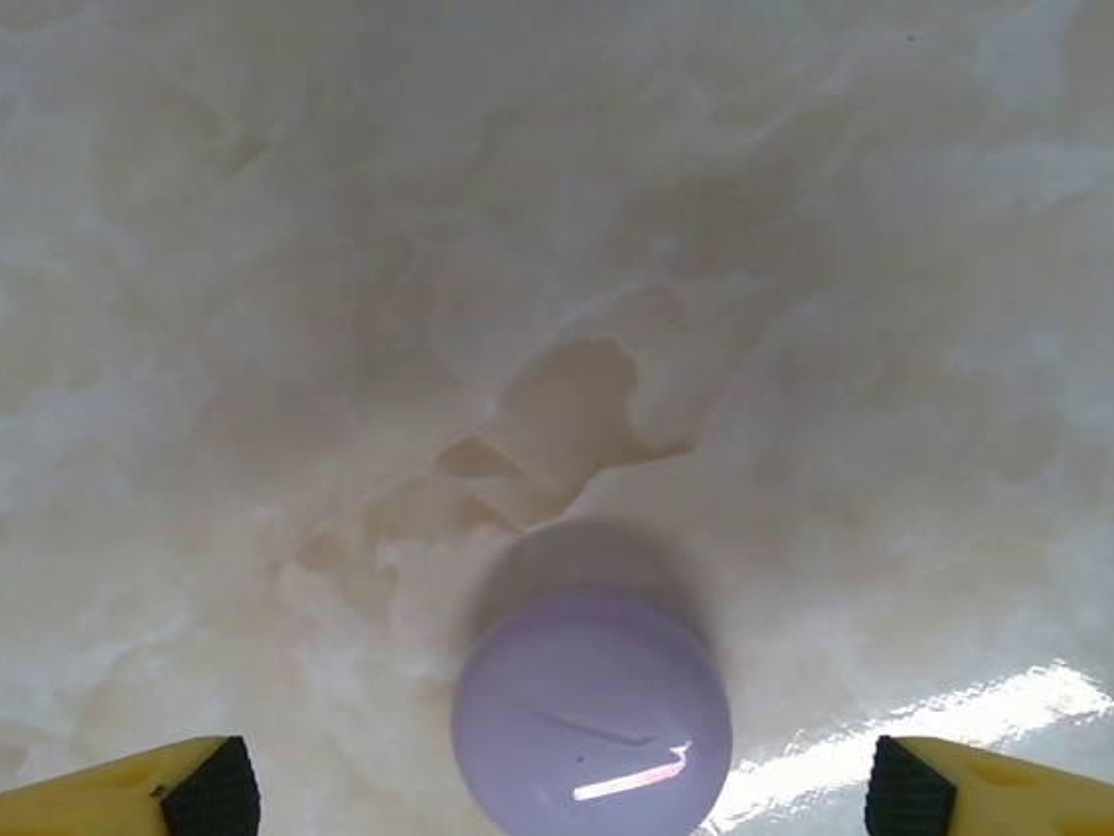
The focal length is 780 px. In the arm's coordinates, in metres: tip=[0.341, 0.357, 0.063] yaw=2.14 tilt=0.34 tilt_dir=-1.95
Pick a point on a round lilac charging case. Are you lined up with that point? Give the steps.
Round lilac charging case: at (591, 710)
Spot straight below the gripper: (608, 655)
Gap right in the image: about -0.003 m
Gap up in the image: about -0.009 m
Image right, in the arm's axes = (cos(yaw), sin(yaw)) = (cos(2.14), sin(2.14)) = (-0.539, 0.842)
Image up, in the arm's axes = (-sin(yaw), cos(yaw)) = (-0.842, -0.539)
Move = gap right * image right + gap up * image up = -0.003 * (-0.539, 0.842) + (-0.009) * (-0.842, -0.539) = (0.009, 0.002) m
Goal = tip + move = (0.341, 0.357) + (0.009, 0.002) = (0.350, 0.359) m
Distance to move = sqrt(0.009^2 + 0.002^2) = 0.009 m
Lined up (within 0.02 m)? 0.009 < 0.02, so yes
